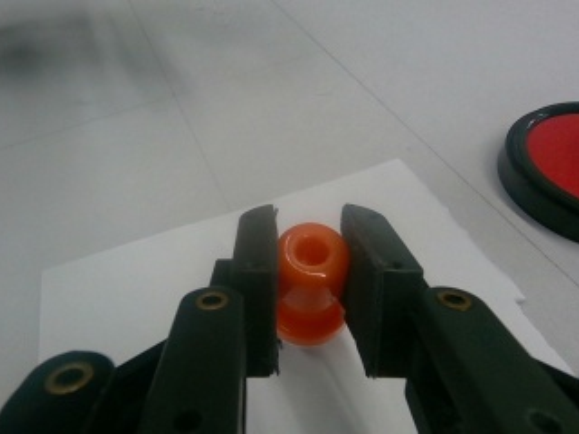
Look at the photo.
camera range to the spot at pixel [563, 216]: 13.9 centimeters
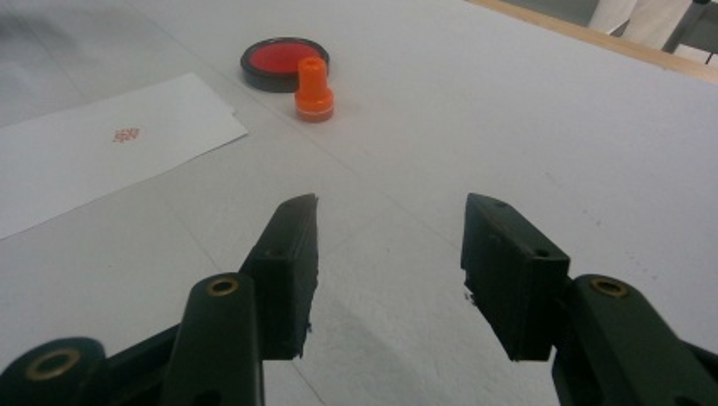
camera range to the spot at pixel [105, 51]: 31.4 centimeters
